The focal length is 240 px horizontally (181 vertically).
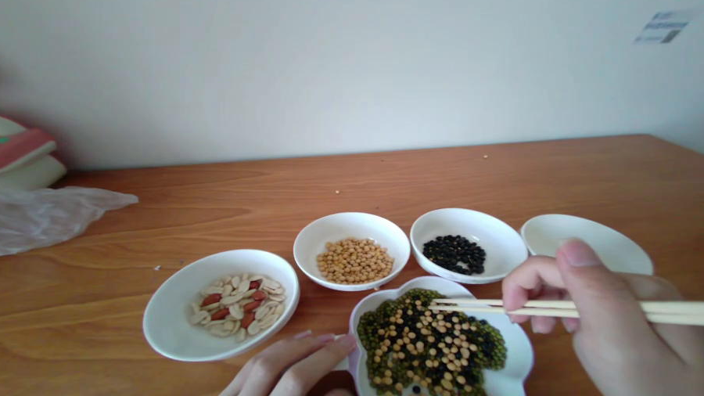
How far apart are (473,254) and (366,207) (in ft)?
0.56

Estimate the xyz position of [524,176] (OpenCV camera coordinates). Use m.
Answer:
(0.299, -0.048, 0.419)

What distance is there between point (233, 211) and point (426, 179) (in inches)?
12.63

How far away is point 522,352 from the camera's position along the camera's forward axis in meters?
0.18

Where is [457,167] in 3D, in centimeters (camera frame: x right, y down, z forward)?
(19.3, -7.3, 45.0)

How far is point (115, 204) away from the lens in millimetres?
359

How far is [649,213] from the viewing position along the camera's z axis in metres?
0.33

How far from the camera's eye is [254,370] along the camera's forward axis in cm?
13.9

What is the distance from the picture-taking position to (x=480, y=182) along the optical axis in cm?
41.4

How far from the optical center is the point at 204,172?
18.12 inches

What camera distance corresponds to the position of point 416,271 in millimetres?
260

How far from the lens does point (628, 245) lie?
9.14 inches

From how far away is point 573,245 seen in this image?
4.59 inches

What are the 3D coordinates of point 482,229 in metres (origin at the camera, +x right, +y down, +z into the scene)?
(0.154, 0.049, 0.277)

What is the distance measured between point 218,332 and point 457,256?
26.5cm

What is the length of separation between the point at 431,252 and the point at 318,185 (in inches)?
9.26
